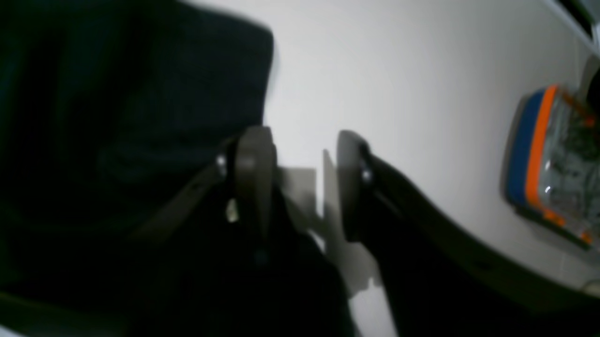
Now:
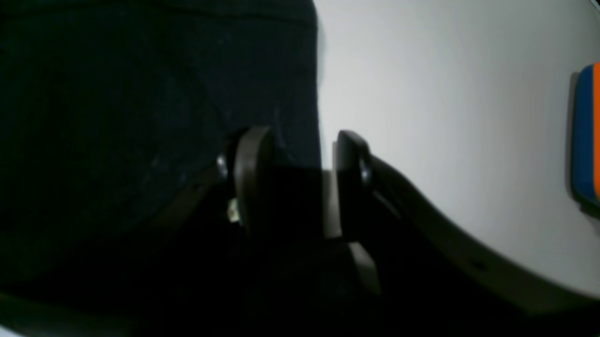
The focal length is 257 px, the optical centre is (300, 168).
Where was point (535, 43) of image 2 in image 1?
[490, 68]
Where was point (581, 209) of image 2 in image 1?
[516, 212]
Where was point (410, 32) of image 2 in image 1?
[383, 50]
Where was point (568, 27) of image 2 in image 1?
[523, 56]
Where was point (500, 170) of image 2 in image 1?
[448, 173]
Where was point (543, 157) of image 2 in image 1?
[487, 165]
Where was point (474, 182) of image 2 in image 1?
[424, 181]
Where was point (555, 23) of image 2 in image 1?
[511, 51]
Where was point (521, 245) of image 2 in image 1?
hidden
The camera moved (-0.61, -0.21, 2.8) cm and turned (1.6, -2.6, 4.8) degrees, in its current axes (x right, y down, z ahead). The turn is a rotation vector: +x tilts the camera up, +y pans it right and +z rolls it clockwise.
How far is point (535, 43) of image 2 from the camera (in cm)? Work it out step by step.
In image 1: (490, 68)
Lens distortion: small
With the camera's turn undone = (490, 68) rotated by (-1.6, 2.6, -4.8) degrees = (497, 57)
Parallax in x = 497 − 535 = -38 px
Pixels from centre = 497 − 300 = 197 px
Depth = (focal length × move right − pixels from centre × move ahead) / parallax = (257 × (-0.61) − 197 × 2.8) / (-38) = (-156.77 − 551.6) / (-38) = -708.37 / (-38) = 18.6 cm
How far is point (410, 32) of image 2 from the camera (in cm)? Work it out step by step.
In image 1: (383, 50)
Lens distortion: small
With the camera's turn undone = (383, 50) rotated by (-1.6, 2.6, -4.8) degrees = (385, 50)
Parallax in x = 385 − 410 = -25 px
Pixels from centre = 385 − 300 = 85 px
Depth = (focal length × move right − pixels from centre × move ahead) / parallax = (257 × (-0.61) − 85 × 2.8) / (-25) = (-156.77 − 238) / (-25) = -394.77 / (-25) = 15.8 cm
